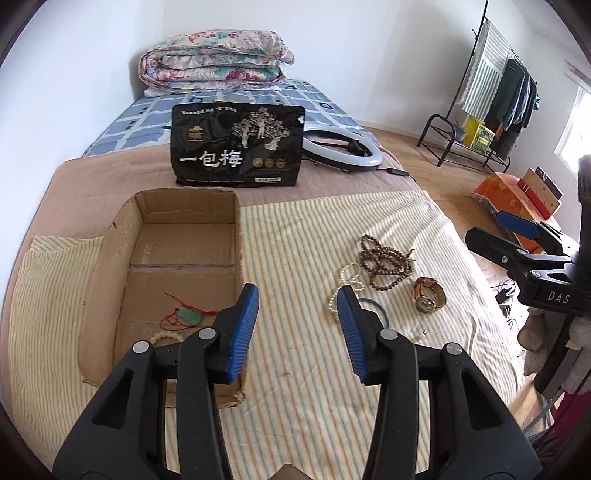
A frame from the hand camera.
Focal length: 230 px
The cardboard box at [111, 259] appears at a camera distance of 8 in.
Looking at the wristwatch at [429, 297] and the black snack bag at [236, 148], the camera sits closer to the wristwatch.
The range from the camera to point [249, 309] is 4 in.
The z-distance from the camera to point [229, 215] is 13 in.
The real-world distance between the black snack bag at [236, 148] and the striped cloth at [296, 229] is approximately 7 in.
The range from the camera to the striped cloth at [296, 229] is 14 in.
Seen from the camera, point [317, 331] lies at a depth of 10 in.
